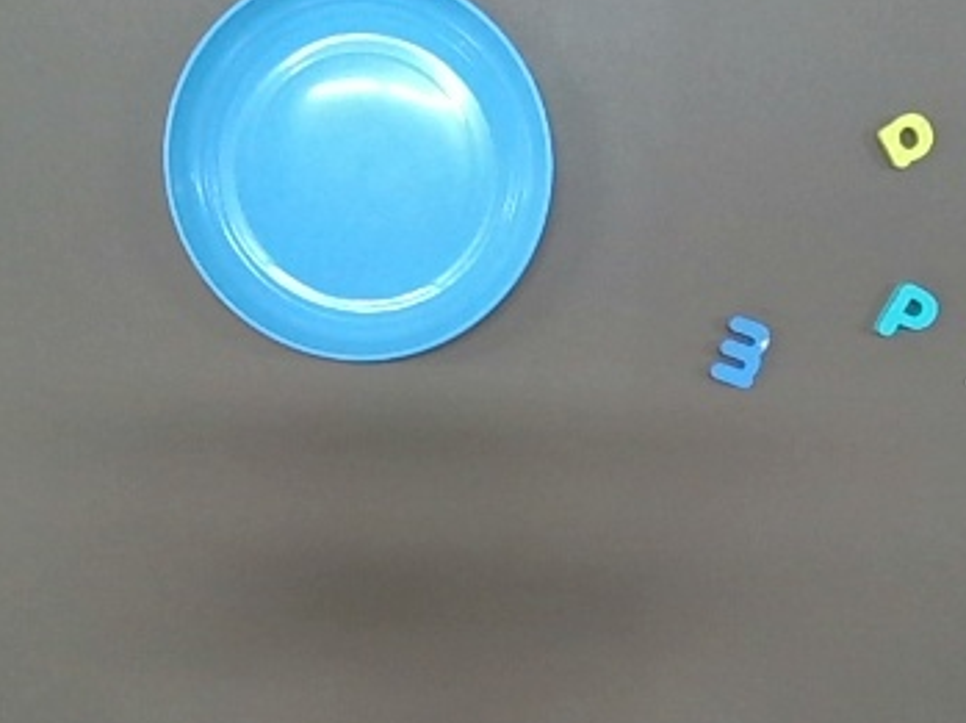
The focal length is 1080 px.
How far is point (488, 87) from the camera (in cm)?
55.0
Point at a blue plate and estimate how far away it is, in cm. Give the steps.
Position in the image: (358, 139)
Edge pixels: (218, 22), (496, 300)
Size in pixels = √((496 - 218)² + (300 - 22)²) = 393 px
Actual size ≈ 19.7 cm
Distance = focal length × actual size / size in pixels = 1080 × 19.7 / 393 = 54.1 cm
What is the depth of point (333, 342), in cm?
57.2
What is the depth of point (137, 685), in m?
0.637
